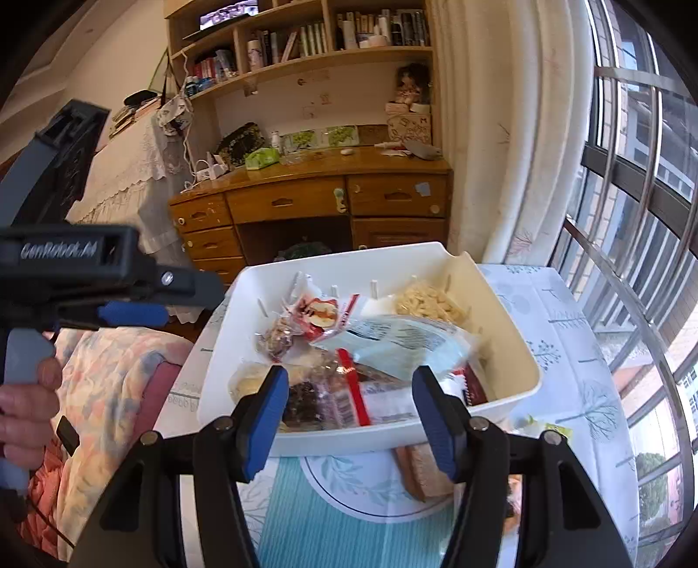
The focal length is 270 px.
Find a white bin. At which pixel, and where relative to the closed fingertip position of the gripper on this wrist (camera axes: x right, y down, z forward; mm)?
(497,336), offset (166, 4, 140)

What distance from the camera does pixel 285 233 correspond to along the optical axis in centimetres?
140.6

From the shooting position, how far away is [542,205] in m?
0.331

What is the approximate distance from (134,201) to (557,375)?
1.587 metres

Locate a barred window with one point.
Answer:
(632,218)

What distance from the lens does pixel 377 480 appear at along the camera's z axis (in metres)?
0.222

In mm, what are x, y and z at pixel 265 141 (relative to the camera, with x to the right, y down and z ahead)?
(-462, -872, 1219)

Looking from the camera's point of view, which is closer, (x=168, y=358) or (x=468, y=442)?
(x=468, y=442)

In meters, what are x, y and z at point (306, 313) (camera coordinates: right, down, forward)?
(-0.056, 0.016, 0.339)

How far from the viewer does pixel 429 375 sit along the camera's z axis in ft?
0.357

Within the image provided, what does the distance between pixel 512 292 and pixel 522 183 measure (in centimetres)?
18.3

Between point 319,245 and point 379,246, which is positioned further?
point 319,245

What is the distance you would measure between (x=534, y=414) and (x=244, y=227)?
1167 mm

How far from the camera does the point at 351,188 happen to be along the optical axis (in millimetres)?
843

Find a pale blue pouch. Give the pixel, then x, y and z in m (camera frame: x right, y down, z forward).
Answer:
(392, 344), at (0.042, 0.043, 0.259)

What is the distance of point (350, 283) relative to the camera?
1.292 feet

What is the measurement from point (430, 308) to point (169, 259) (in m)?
1.312

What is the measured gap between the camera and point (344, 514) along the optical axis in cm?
19.8

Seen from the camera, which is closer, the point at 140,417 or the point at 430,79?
the point at 140,417

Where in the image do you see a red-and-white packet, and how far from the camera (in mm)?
(316, 313), 337 mm

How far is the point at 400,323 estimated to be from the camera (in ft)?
0.931
